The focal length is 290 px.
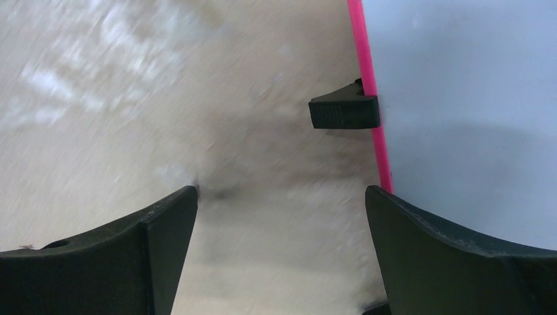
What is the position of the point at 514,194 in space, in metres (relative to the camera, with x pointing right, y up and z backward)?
(0.120, -0.017, -0.147)

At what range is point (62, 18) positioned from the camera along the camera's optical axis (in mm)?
119

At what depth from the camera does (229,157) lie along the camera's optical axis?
15.0 cm

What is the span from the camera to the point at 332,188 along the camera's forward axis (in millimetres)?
165

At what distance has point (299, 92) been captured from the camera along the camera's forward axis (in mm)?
144

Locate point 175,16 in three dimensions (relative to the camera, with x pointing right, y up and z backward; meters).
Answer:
(-0.048, 0.065, -0.126)

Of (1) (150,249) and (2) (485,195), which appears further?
(2) (485,195)

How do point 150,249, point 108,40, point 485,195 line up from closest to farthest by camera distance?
point 150,249 → point 108,40 → point 485,195

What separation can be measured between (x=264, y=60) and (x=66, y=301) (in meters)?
0.116

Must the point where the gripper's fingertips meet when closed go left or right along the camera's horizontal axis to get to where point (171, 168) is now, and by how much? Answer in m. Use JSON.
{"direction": "left", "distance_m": 0.056}

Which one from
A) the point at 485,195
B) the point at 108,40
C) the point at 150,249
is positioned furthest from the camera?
the point at 485,195

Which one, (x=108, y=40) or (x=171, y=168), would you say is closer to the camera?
(x=108, y=40)

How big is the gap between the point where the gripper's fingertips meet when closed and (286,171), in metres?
0.013

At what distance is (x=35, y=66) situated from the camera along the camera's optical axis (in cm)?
12.4

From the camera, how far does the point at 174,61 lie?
0.431ft

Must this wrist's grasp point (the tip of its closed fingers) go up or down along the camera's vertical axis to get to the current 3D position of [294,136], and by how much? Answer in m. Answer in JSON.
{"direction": "up", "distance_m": 0.029}

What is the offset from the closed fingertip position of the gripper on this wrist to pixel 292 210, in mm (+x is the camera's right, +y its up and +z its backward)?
(7, -13, -17)

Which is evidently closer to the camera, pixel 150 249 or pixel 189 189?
pixel 150 249

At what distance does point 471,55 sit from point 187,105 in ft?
0.440

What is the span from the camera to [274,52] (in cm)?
13.6

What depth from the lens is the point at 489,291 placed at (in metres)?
0.061

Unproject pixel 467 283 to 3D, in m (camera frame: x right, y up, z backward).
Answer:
(0.044, -0.029, -0.068)

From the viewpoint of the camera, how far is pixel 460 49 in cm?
12.8

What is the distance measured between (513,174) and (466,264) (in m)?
0.107

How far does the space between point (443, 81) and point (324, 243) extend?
0.111 metres

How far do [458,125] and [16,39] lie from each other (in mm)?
201

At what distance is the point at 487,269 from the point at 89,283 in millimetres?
91
